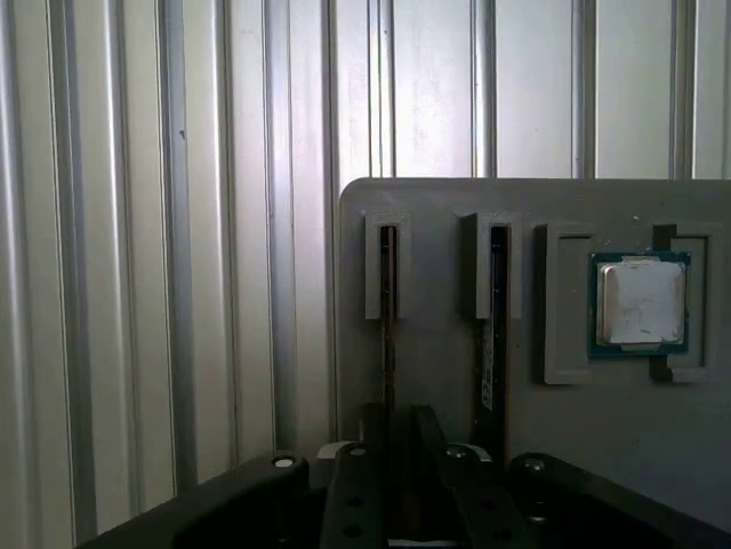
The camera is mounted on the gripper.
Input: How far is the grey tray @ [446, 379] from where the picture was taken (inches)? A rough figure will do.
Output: 7 inches.
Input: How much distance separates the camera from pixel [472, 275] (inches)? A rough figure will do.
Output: 6 inches.
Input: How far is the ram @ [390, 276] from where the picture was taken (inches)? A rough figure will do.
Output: 6 inches.
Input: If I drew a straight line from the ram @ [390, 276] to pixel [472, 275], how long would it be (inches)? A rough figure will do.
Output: 1 inch.
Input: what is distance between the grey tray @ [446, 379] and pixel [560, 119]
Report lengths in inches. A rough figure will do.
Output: 4 inches.
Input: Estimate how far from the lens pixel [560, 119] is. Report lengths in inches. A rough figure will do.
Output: 7 inches.
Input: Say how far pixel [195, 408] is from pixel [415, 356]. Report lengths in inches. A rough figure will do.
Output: 3 inches.
